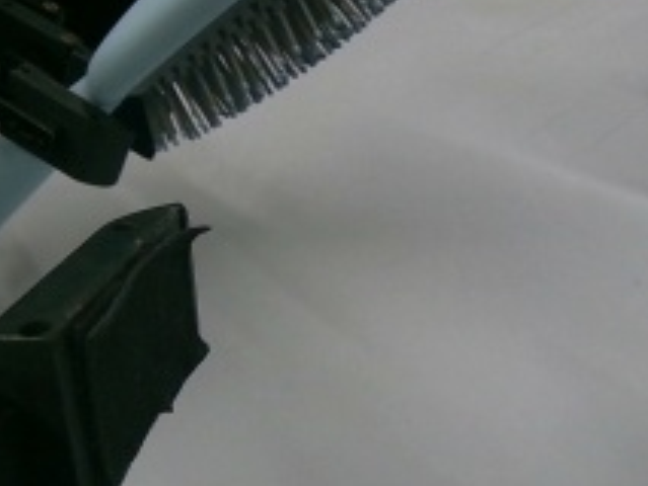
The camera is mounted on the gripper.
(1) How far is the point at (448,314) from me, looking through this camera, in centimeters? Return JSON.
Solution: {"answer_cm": 22.4}
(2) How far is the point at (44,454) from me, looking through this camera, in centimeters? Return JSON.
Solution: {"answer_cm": 7.1}
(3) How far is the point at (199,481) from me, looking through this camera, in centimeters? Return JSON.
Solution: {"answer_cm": 19.5}
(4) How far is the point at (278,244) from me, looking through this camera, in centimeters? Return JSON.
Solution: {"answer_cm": 28.3}
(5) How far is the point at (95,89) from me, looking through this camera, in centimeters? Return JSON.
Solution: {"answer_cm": 20.4}
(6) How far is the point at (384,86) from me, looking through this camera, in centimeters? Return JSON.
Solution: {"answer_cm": 39.0}
